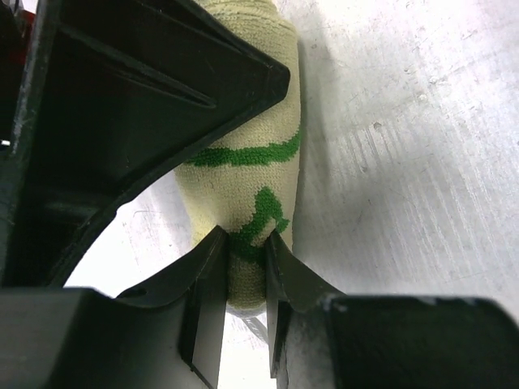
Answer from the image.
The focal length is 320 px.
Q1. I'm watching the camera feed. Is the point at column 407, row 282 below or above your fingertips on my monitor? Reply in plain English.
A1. In the image, the point at column 407, row 282 is below the fingertips.

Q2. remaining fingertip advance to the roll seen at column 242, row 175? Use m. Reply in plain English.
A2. Looking down the gripper's axis, the fingertips are behind the roll seen at column 242, row 175 by 0.007 m.

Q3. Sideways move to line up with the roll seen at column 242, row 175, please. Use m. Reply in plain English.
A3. The lateral shift required before the jaws line up with the roll seen at column 242, row 175 is 0.001 m to the left.

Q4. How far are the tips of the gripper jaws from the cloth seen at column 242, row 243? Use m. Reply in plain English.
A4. The distance separating the cloth seen at column 242, row 243 from the fingertips is 0.017 m.

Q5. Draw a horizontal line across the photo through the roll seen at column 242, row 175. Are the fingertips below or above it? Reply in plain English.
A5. In the photo, the fingertips are below the roll seen at column 242, row 175.

